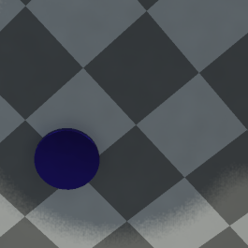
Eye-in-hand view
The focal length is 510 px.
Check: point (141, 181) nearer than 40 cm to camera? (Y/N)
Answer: Y
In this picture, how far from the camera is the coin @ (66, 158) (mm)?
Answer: ~155 mm
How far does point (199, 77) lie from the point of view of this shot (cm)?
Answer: ~15.1 cm
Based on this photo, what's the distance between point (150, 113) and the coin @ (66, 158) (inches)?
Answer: ~1.1 in
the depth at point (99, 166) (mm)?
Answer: ~158 mm
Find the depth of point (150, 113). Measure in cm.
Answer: ~15.4 cm
